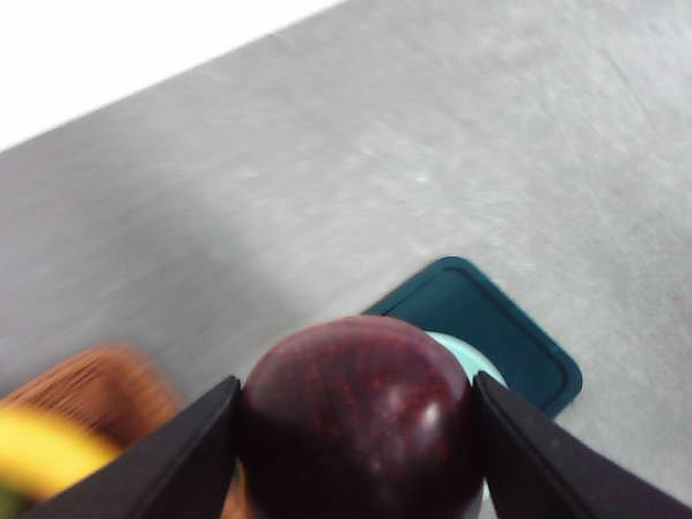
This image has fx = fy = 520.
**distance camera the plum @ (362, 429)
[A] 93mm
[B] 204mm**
A

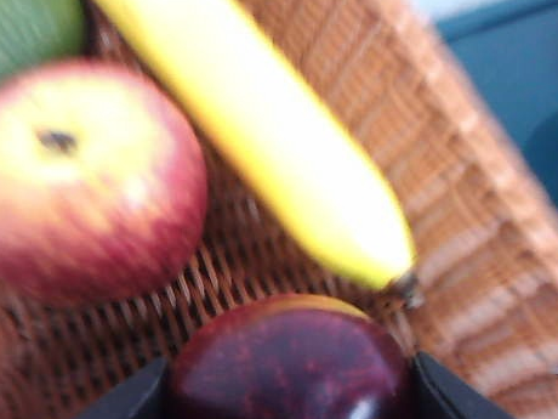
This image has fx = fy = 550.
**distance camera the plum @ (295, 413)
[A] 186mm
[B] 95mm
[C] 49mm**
B

